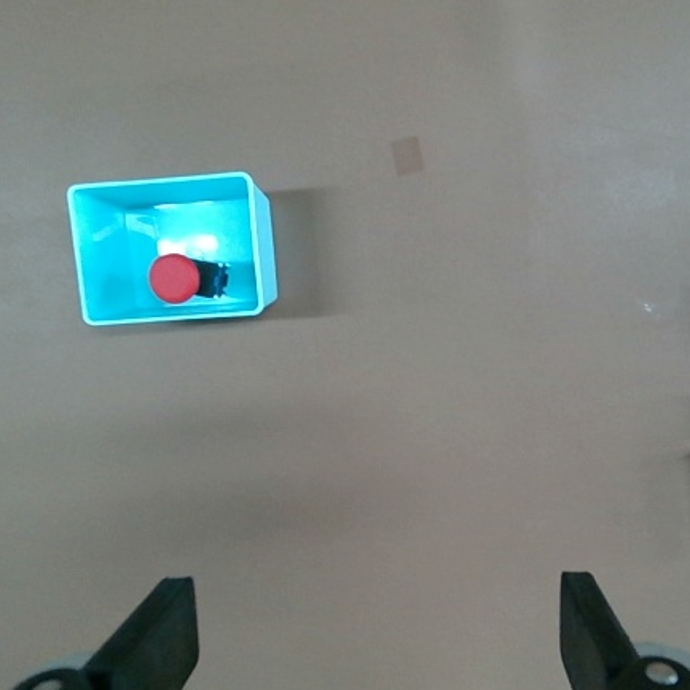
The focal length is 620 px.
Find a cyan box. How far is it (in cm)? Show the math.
Position in the image: (268, 254)
Opposite edges: (76, 257), (275, 242)
Size in the image = √((275 − 76)² + (257 − 242)²) = 200 px
Physical size ≈ 15.3 cm
Depth = focal length × physical size ÷ size in the image = 620 × 15.3 ÷ 200 = 47.4 cm
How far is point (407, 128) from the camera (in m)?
0.53
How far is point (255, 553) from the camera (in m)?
0.58
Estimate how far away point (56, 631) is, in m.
0.59
